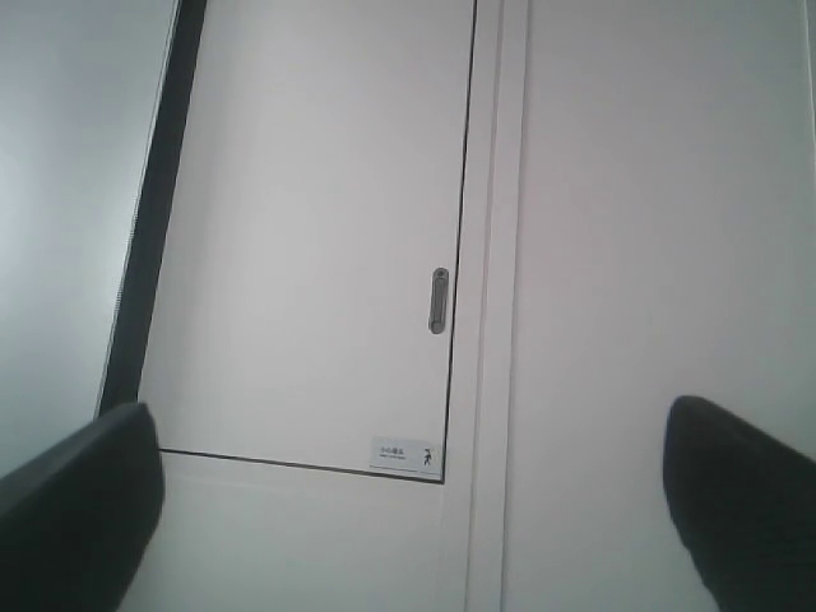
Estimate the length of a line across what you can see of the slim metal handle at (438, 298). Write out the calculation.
Real size ≈ 14.1 cm
Opposite edges: (436, 333), (441, 268)
Size in the image = √((441 - 436)² + (333 - 268)²) = 65 px
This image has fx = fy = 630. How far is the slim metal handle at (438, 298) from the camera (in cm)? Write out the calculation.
Depth = focal length × real size / size in the image = 630 × 14.1 / 65 = 136.7 cm
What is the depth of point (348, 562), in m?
1.228
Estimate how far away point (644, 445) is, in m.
1.175
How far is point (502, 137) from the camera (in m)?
1.393
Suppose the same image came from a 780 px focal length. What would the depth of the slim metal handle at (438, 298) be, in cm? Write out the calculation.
Depth = focal length × real size / size in the image = 780 × 14.1 / 65 = 169.2 cm
